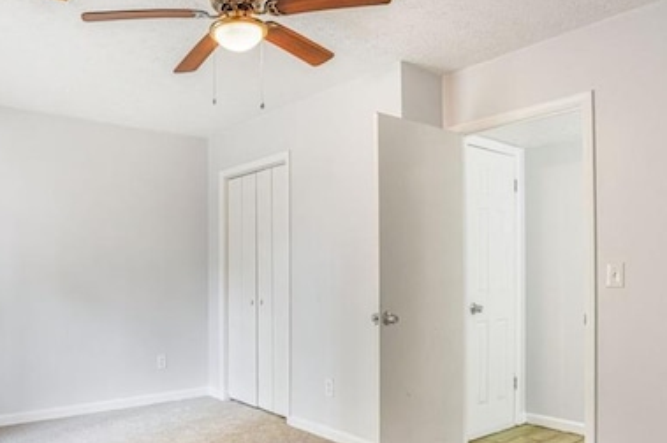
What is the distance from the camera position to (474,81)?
12.0 ft

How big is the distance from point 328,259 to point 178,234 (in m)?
1.70

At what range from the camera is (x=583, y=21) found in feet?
10.1

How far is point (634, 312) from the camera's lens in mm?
2886

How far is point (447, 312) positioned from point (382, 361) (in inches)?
25.5

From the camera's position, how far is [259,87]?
3846mm

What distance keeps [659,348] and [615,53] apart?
1443mm

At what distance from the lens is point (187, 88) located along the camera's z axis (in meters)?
3.80

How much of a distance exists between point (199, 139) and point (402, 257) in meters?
2.72

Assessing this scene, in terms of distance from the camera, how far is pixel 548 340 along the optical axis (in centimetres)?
456

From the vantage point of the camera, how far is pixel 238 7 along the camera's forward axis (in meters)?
2.16

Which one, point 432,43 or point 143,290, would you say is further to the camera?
point 143,290

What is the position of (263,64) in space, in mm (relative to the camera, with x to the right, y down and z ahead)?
(-433, -939, 3436)

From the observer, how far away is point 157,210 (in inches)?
190

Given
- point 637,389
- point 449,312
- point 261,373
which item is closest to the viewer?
point 637,389

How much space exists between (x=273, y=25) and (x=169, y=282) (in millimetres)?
3120

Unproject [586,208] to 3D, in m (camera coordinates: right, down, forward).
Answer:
(1.26, -0.06, 3.06)

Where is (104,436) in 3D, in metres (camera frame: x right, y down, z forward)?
(-1.58, 1.49, 3.67)

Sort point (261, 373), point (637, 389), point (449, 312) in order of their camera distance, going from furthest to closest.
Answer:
point (261, 373) > point (449, 312) > point (637, 389)

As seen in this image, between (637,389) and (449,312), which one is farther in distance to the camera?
(449,312)

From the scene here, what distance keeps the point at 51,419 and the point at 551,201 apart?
4.19 meters

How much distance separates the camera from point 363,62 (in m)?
3.49

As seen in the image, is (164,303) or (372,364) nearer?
(372,364)
